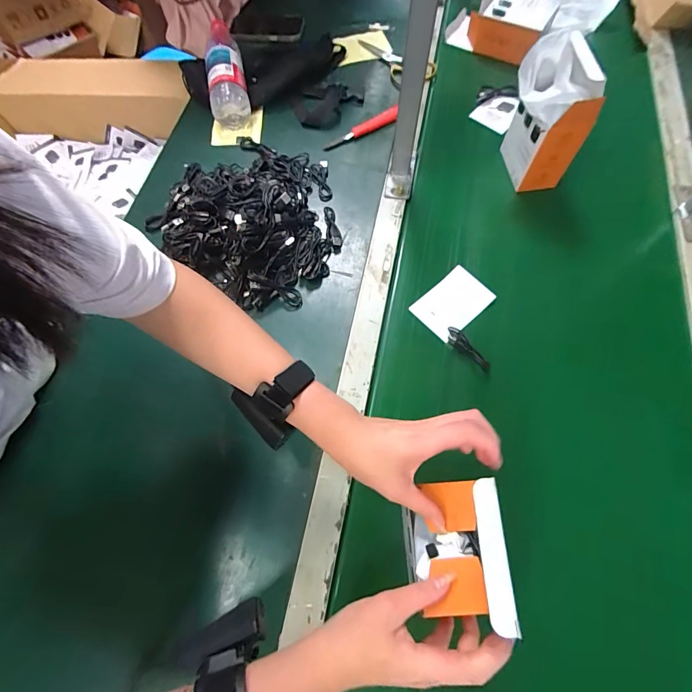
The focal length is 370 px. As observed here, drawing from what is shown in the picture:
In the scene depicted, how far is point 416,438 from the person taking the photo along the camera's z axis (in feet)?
0.965

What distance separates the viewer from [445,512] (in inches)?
12.53

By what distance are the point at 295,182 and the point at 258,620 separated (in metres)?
0.560

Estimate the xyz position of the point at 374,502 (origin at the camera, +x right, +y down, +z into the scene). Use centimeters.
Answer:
(4.1, 22.9, 53.4)

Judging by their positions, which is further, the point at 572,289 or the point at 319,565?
the point at 572,289

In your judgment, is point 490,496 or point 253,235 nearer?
point 490,496

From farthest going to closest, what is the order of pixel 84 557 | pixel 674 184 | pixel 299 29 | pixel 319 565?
pixel 299 29
pixel 674 184
pixel 84 557
pixel 319 565

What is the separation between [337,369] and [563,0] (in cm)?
87.9

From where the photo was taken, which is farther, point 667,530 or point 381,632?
point 667,530

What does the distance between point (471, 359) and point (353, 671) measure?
343mm

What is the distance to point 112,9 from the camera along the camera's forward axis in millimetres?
1635

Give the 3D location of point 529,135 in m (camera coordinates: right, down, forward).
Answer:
(0.267, -0.307, 0.536)

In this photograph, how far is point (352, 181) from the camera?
602 millimetres

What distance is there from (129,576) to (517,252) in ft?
2.682

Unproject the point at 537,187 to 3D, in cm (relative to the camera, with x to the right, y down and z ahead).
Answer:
(30.2, -25.0, 58.1)

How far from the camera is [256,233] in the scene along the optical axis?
49.5cm

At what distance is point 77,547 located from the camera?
45.4 cm

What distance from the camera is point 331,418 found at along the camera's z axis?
31.5cm

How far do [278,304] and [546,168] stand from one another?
0.448 meters

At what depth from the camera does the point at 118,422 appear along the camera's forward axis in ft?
1.735

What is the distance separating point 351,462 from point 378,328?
0.224 m

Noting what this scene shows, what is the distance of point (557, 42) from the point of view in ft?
1.580

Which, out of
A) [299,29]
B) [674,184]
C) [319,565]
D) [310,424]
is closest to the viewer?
[310,424]
